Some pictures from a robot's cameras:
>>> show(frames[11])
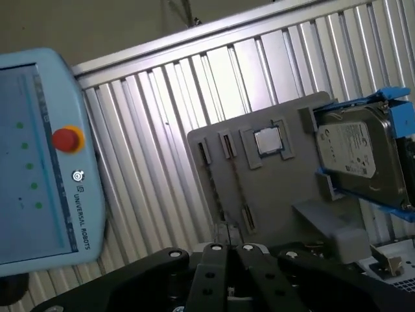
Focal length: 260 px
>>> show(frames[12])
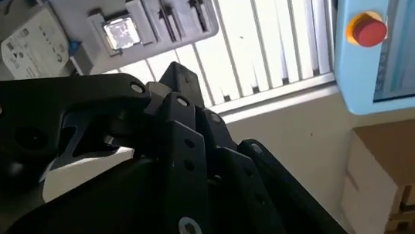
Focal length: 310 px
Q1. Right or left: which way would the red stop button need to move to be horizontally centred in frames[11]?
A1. right

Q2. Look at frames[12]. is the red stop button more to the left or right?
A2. right

